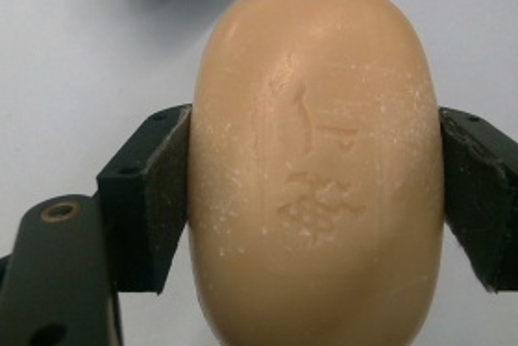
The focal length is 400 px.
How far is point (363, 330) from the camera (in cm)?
7.7
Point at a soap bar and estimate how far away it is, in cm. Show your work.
Position in the image: (315, 141)
Opposite edges: (189, 172), (441, 172)
Size in pixels = 441 - 189 = 252 px
Physical size ≈ 5.3 cm
Distance = focal length * physical size / size in pixels = 400 * 5.3 / 252 = 8.4 cm
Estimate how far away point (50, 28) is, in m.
0.239
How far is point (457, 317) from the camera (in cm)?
18.4
